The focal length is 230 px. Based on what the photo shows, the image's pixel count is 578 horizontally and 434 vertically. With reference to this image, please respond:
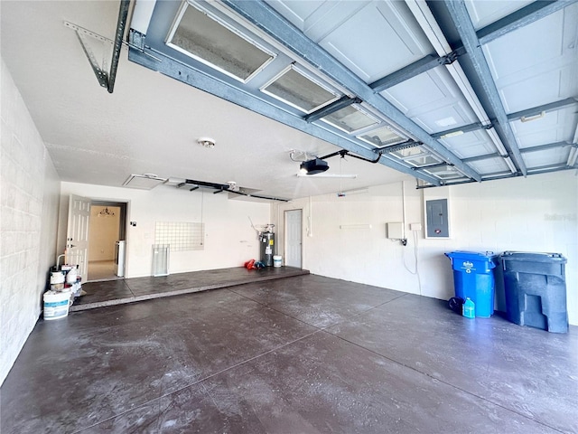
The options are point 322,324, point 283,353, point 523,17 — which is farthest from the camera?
point 322,324

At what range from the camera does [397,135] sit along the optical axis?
2.70 m

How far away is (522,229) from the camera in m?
3.90

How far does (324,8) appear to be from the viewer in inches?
47.7

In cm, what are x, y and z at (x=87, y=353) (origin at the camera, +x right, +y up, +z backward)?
(-219, -148, -251)

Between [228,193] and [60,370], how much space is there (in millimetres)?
5802

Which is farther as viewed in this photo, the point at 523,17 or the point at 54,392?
the point at 54,392

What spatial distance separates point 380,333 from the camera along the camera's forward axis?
3.12 meters

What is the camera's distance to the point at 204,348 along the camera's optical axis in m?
2.67

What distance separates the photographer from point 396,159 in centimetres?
362

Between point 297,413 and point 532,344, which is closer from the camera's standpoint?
point 297,413

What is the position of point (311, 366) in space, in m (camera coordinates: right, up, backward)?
(0.22, -1.50, -2.33)

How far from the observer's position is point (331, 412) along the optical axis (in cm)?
174

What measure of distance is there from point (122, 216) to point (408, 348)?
9.01 metres

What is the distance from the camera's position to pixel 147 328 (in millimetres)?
3172

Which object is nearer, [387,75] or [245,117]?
[387,75]

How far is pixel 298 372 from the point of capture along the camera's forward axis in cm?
224

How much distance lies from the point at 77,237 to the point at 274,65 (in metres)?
5.89

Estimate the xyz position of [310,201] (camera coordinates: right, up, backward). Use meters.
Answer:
(0.69, 0.51, -7.48)

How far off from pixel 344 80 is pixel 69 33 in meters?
1.72

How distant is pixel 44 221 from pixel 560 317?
7.47m

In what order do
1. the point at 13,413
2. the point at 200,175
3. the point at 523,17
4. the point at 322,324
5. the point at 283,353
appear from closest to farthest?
1. the point at 523,17
2. the point at 13,413
3. the point at 283,353
4. the point at 322,324
5. the point at 200,175

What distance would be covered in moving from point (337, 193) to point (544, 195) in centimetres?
405
